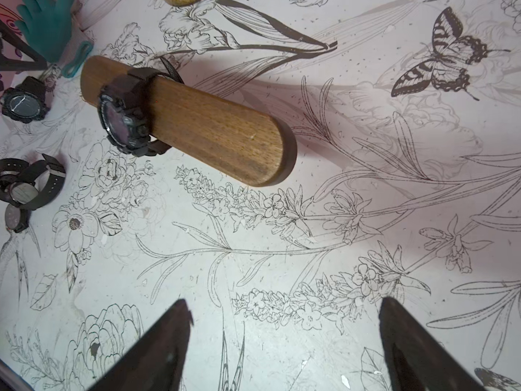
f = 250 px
**left or right for the black watch @ (123, 111)**
left

**What's the range from the camera to the black watch @ (123, 111), in cm?**
approximately 19.7 cm

